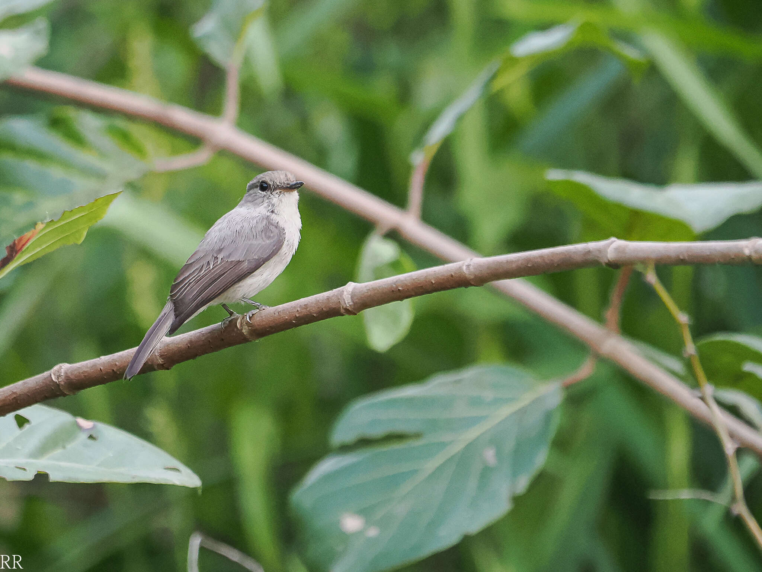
the bird perched on branch distance from lens: 480mm
depth at point column 249, row 446: 689mm
the bird perched on branch located at column 232, row 258 distance from point column 599, row 454: 333mm
